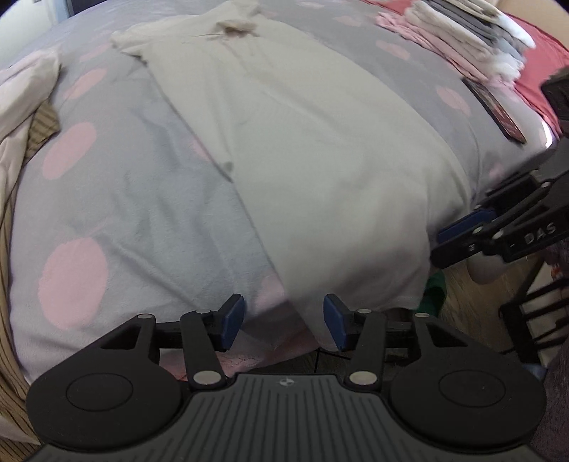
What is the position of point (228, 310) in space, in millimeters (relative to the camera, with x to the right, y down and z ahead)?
(-26, 33, 116)

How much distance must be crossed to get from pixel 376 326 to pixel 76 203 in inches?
9.02

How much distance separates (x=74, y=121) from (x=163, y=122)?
0.130m

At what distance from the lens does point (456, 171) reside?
8.58 inches

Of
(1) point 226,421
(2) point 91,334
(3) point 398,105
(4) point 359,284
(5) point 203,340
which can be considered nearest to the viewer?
(1) point 226,421

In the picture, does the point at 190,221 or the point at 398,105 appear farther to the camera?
the point at 398,105

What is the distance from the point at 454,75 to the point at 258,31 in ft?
1.164

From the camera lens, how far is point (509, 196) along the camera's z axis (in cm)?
15.1

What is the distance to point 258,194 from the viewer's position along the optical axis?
18.0cm

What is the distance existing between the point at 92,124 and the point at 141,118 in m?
0.064

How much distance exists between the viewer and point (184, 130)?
8.22 inches

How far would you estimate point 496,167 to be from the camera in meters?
0.262

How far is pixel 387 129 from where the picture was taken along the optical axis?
226mm

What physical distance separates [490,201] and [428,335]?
16.0 cm

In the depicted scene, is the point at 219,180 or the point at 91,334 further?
the point at 219,180

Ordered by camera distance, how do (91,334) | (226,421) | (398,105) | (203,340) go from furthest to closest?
(398,105) > (91,334) > (203,340) > (226,421)

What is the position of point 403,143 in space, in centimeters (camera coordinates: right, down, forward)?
(10.9, -8.8, 22.1)

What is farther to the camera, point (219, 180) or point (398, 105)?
point (398, 105)

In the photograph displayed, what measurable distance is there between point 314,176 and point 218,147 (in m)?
0.076

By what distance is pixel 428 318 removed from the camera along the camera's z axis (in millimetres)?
89

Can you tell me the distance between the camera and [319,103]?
0.228m

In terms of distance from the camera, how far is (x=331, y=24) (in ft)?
1.249

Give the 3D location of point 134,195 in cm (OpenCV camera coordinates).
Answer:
(-11.5, -3.2, 17.6)
